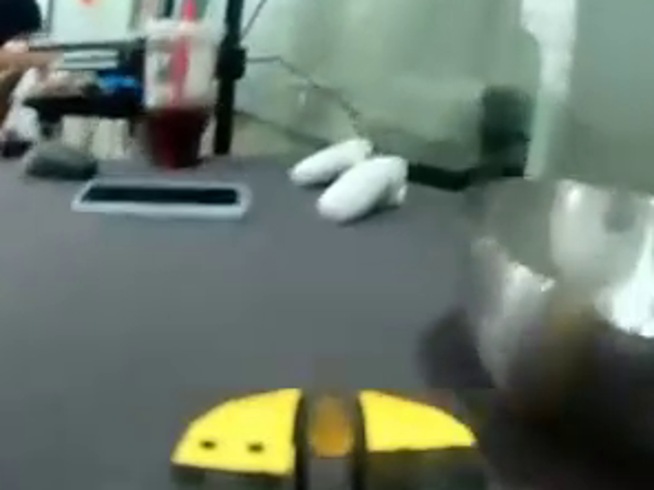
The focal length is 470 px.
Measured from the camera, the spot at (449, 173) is 23.6 inches away.
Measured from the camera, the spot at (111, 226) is 14.3 inches away.
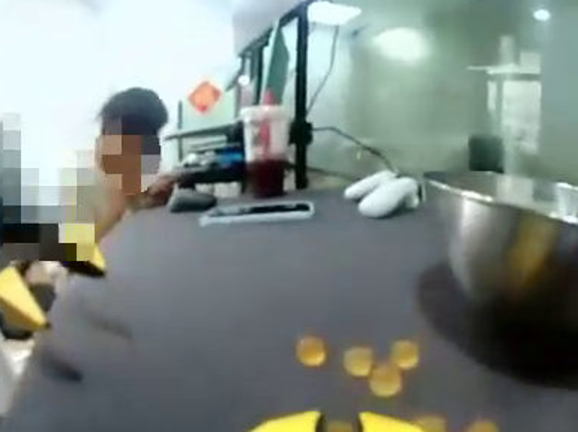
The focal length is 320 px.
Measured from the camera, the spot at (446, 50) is 24.5 inches away.
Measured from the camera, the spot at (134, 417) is 4.5 inches away.
